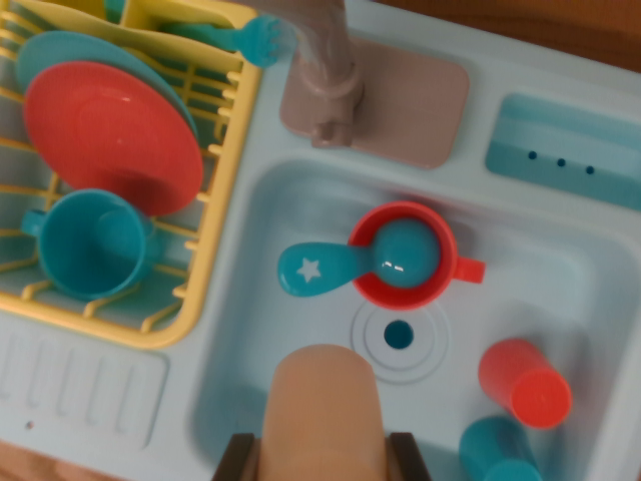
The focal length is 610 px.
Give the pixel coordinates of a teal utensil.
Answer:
(250, 40)

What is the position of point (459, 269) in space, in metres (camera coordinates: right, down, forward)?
(0.073, 0.012, 0.328)

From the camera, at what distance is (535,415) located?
1.022 ft

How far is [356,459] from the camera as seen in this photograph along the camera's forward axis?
0.124 m

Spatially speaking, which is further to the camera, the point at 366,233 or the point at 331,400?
the point at 366,233

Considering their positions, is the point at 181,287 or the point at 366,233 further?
the point at 366,233

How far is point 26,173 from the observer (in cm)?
35.6

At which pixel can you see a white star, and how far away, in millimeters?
(305,269), 311 millimeters

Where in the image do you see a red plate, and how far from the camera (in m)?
[110,135], 0.340 m

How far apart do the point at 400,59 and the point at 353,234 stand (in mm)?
95

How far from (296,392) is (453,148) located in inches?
7.36

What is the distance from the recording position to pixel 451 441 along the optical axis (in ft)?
1.207

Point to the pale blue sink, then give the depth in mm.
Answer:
(250, 331), 370 mm

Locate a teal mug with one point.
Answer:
[95, 246]

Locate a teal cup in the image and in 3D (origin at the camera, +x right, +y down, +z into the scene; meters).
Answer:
[501, 456], at (0.094, 0.110, 0.325)

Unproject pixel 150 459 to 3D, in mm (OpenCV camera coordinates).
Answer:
(-91, 111, 324)

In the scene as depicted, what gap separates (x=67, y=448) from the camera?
32.9 cm

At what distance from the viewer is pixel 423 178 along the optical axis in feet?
1.000

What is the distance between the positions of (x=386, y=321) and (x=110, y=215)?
0.177 m

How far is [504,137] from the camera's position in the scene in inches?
13.43

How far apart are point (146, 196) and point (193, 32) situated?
0.099m

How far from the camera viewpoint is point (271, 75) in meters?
0.301

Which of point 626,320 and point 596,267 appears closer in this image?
point 626,320
